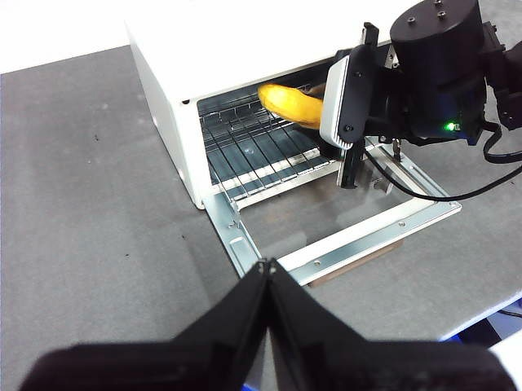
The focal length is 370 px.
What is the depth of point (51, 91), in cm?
69.8
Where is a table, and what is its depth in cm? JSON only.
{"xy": [97, 204], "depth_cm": 52.6}
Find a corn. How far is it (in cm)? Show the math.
Position in the image: (290, 102)
Edges: (284, 118), (296, 89)
Apparent size = √((296 − 284)² + (118 − 89)²) = 31 px
Real size ≈ 3.2 cm
Distance from the camera = focal length × real size ÷ apparent size = 370 × 3.2 ÷ 31 = 38.2 cm
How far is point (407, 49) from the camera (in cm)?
27.2
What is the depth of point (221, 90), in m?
0.363
